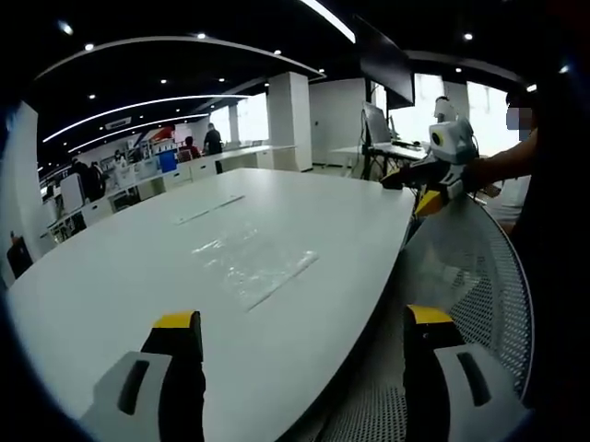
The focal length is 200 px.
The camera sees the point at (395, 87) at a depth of 31 inches.
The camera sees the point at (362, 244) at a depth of 16 inches.
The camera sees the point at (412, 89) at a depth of 37 inches.
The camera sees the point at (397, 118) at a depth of 151 inches.
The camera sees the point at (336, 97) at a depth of 175 inches.
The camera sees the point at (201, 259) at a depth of 15 inches.
